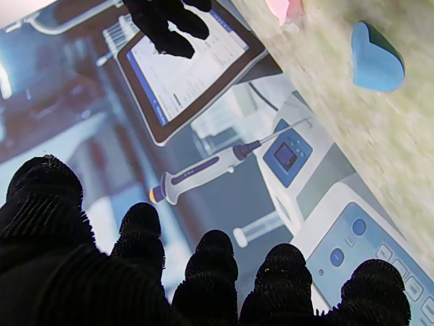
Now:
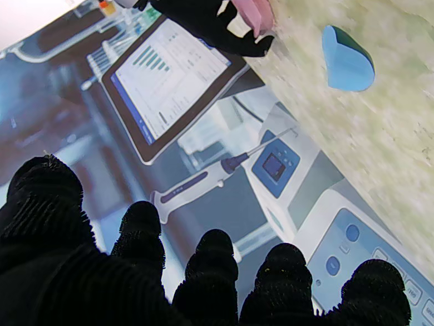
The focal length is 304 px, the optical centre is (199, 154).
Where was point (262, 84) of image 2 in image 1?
[280, 71]
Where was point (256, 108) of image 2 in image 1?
[271, 96]
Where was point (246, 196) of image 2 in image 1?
[256, 183]
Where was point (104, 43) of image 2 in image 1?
[121, 18]
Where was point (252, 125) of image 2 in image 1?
[266, 112]
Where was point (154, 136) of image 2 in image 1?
[168, 118]
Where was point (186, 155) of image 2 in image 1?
[199, 139]
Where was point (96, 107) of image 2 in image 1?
[111, 84]
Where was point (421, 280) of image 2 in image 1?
[423, 277]
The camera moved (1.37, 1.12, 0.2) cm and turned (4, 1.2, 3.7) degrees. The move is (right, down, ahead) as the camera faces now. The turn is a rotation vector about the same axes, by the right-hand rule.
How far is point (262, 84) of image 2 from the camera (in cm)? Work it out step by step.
Match in image 1: (280, 71)
Lens distortion: small
Without the rotation = (280, 71) rotated by (-4, -1.2, -3.7) degrees = (267, 89)
Disparity in x = 267 - 262 = 5 px, too small to triangulate
Depth by eye: about 74.8 cm
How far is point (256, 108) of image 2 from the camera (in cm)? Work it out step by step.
Match in image 1: (271, 96)
Lens distortion: small
Without the rotation = (271, 96) rotated by (-4, -1.2, -3.7) degrees = (260, 114)
Disparity in y = 114 - 108 = 6 px, too small to triangulate
Depth by eye: about 72.5 cm
